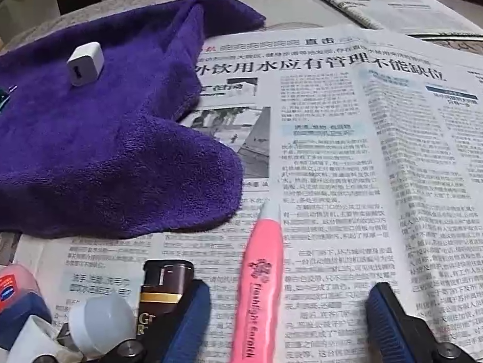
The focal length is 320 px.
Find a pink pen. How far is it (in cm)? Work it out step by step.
Position in the image: (258, 319)
Endpoints: (237, 305), (278, 310)
Apparent span = √((278 - 237)² + (310 - 305)²) = 41 px
Real span ≈ 1.5 cm
Depth = focal length × real span / apparent span = 320 × 1.5 / 41 = 11.7 cm
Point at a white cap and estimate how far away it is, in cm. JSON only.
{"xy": [102, 324], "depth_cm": 9.5}
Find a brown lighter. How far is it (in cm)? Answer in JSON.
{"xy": [163, 298], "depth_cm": 11.1}
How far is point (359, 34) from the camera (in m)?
0.239
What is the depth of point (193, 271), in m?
0.123
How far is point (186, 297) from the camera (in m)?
0.099
